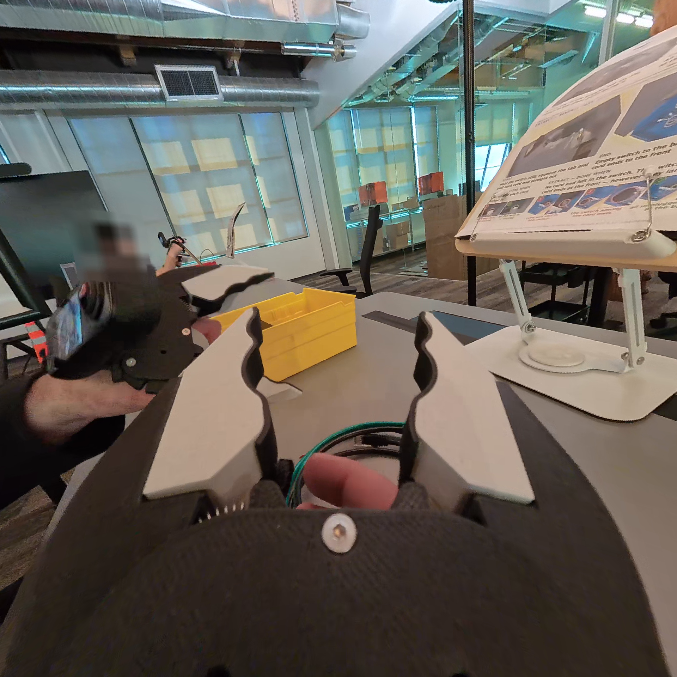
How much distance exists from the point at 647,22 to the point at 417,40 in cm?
211.7

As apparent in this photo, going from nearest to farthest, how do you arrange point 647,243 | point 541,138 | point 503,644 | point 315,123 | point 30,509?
point 503,644 < point 647,243 < point 541,138 < point 30,509 < point 315,123

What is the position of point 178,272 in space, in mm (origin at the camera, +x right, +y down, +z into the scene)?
(-138, -57, 245)

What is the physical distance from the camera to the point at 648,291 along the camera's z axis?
212.9 cm

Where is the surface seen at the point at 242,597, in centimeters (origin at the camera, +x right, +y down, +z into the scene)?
(-1.4, 3.9, 4.2)

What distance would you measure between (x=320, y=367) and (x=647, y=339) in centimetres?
48.6

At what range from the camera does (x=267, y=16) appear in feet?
8.639

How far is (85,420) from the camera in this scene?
9.94 inches

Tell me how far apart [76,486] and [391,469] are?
386 mm

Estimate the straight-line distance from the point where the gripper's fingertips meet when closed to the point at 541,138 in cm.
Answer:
47.2

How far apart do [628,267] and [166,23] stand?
3.800 m

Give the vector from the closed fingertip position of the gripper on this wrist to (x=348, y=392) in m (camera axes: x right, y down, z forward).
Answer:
(0.015, 0.096, 0.274)

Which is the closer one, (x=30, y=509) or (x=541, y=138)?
(x=541, y=138)

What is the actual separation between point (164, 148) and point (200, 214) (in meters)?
0.962

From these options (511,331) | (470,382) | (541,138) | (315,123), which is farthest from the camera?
(315,123)

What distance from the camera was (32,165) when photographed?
329.8 cm

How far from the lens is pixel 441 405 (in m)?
0.080

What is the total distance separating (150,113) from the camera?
4052mm

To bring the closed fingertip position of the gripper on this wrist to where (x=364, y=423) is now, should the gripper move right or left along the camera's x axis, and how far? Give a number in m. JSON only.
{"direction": "right", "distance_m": 0.030}

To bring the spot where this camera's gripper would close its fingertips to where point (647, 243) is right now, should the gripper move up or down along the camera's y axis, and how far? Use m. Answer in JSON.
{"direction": "up", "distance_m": 0.062}

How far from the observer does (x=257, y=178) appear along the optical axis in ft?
16.195

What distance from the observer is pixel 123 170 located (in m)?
4.060

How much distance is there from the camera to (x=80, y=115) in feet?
12.156

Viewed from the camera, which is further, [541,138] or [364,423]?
[541,138]

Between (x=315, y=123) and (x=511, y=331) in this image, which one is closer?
(x=511, y=331)

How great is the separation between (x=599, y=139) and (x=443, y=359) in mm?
424

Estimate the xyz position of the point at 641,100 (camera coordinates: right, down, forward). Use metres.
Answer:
(0.326, -0.255, 0.305)
